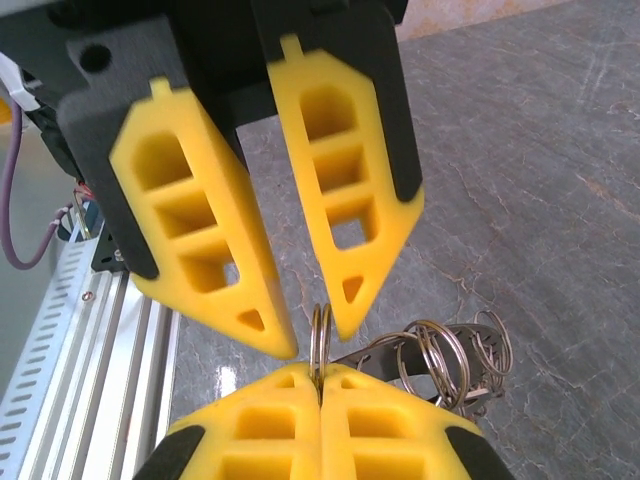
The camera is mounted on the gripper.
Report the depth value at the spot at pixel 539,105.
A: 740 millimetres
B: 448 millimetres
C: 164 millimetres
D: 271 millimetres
B
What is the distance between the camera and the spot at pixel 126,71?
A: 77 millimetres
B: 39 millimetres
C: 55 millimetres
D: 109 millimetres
A
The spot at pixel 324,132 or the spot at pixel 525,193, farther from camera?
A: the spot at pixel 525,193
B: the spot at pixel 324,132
A
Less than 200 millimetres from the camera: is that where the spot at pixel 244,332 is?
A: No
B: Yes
B
